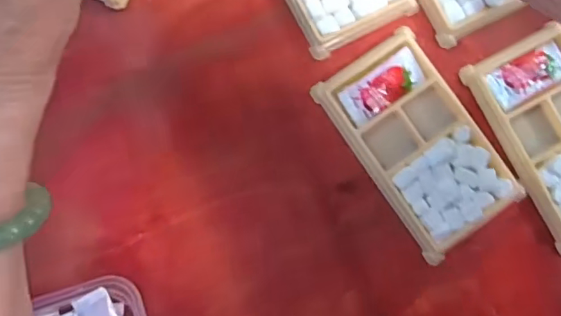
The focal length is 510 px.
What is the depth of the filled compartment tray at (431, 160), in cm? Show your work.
Edge pixels: (357, 59), (476, 229)
Real span ≈ 13.7 cm
Span in the image = sqrt((476 - 357)^2 + (229 - 59)^2) = 208 px
Depth = focal length * real span / span in the image = 510 * 13.7 / 208 = 33.6 cm
